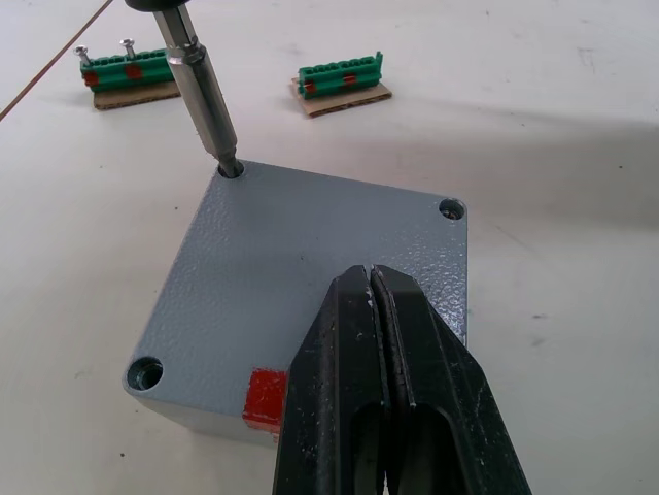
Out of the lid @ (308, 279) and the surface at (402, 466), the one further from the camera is the lid @ (308, 279).
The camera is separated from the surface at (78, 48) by 7.6 in.
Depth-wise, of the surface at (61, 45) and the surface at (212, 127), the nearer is the surface at (212, 127).
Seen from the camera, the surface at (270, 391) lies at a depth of 3.5 in.
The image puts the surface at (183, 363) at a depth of 3.6 in.
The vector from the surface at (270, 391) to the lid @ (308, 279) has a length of 1.1 in.
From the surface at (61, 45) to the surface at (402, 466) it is 11.1 in.
